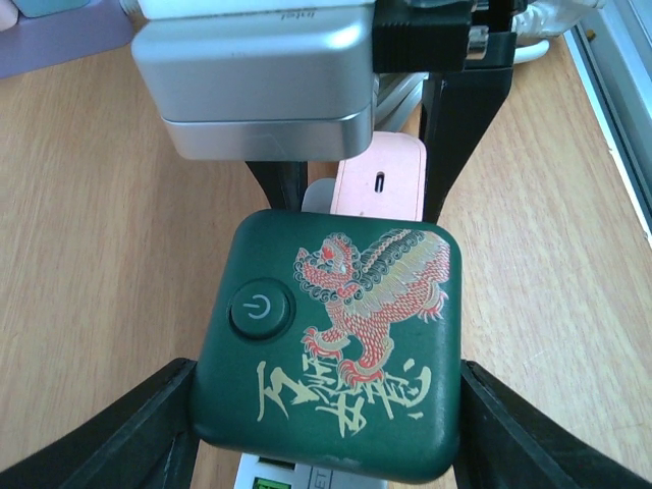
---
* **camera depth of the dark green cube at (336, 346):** 8.3 centimetres.
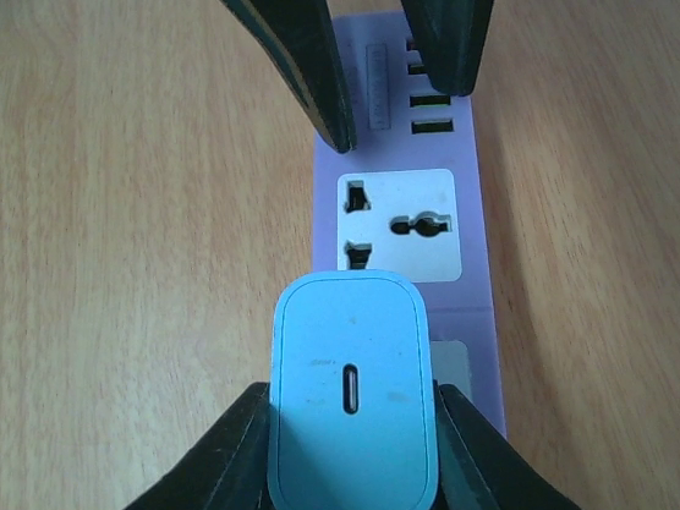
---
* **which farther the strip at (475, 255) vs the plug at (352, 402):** The strip.
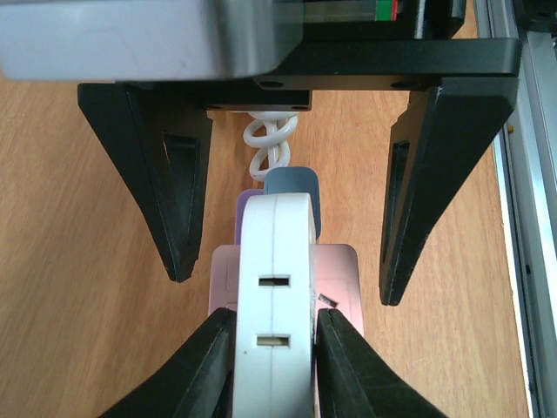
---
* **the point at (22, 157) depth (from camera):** 25.8 centimetres.
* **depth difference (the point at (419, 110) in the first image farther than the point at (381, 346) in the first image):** 14.2 centimetres.
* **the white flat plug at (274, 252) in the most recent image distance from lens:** 8.1 centimetres.
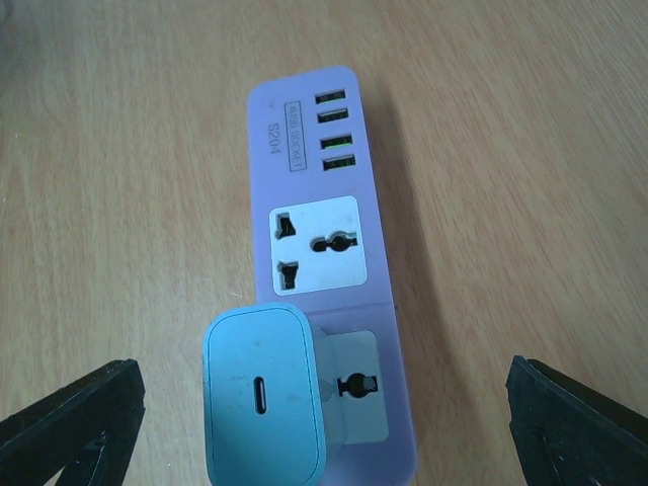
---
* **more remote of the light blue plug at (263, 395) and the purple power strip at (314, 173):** The purple power strip.
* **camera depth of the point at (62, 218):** 21.1 centimetres.
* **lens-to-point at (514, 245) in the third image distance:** 24.6 centimetres.
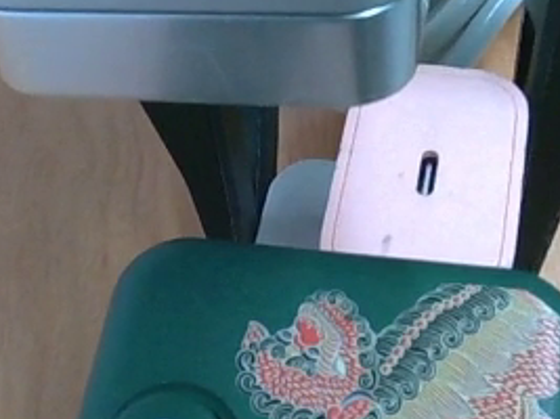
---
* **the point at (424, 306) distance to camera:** 9.1 centimetres.
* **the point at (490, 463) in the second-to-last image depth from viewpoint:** 13.9 centimetres.
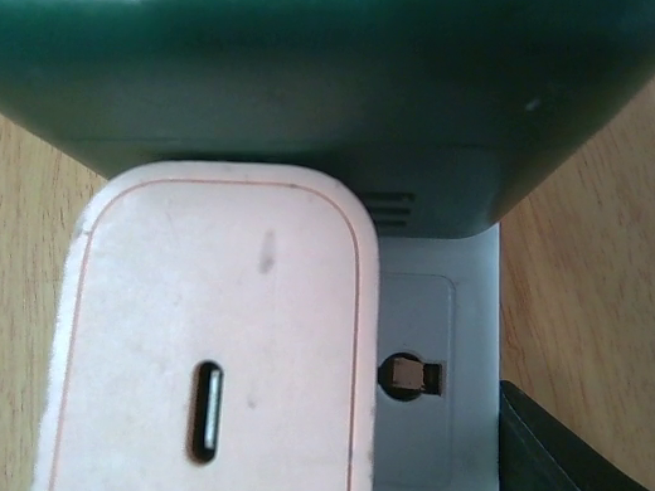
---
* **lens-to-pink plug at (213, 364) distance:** 4.3 centimetres.
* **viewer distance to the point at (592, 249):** 11.5 centimetres.
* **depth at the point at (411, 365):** 8.4 centimetres.
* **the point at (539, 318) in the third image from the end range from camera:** 15.1 centimetres.
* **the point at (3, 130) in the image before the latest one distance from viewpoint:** 23.9 centimetres.
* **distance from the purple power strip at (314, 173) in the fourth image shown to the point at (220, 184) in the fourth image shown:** 6.3 centimetres.
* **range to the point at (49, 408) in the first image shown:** 18.0 centimetres.
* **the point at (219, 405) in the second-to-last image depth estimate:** 8.7 centimetres.
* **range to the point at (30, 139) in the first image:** 24.4 centimetres.
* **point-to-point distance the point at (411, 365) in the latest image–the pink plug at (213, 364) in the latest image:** 4.9 centimetres.
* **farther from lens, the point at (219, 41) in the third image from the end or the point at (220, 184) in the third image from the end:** The point at (219, 41) in the third image from the end.
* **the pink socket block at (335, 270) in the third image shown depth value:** 13.5 centimetres.
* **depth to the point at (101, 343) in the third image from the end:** 18.4 centimetres.
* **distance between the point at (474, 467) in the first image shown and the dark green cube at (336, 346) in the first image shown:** 3.6 centimetres.
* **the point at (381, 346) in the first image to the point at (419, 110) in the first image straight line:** 17.6 centimetres.
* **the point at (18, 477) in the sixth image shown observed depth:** 11.4 centimetres.
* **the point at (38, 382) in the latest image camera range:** 11.9 centimetres.
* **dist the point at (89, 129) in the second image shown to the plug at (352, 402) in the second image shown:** 17.3 centimetres.
